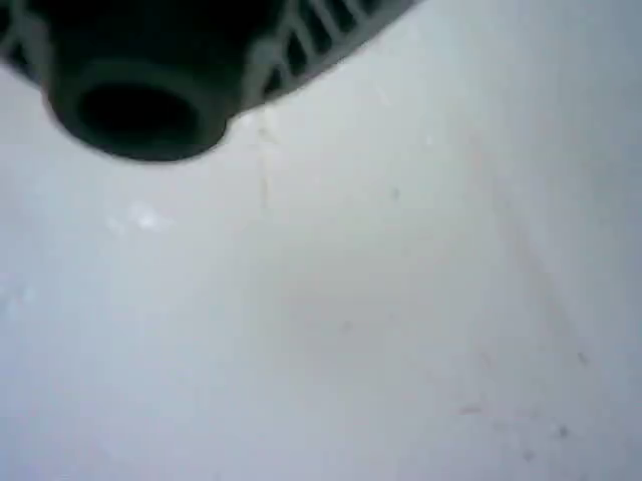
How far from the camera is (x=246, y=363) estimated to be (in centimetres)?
22.8

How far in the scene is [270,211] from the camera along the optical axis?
21.3 centimetres

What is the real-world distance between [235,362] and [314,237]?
7.6cm

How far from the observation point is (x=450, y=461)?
0.749 ft

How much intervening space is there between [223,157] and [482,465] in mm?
197

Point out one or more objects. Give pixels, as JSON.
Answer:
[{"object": "black sleeve", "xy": [135, 105]}]

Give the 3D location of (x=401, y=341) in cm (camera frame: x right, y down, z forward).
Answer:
(3.4, 4.9, 21.9)

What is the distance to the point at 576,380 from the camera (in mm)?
216

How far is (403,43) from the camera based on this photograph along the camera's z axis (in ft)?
0.639

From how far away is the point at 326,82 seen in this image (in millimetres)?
200

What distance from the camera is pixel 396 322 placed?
21.7 centimetres

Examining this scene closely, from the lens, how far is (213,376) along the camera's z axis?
0.759 feet

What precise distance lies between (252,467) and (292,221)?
0.435 feet

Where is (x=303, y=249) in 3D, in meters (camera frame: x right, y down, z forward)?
(-0.014, 0.004, 0.215)

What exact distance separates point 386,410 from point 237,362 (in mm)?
79
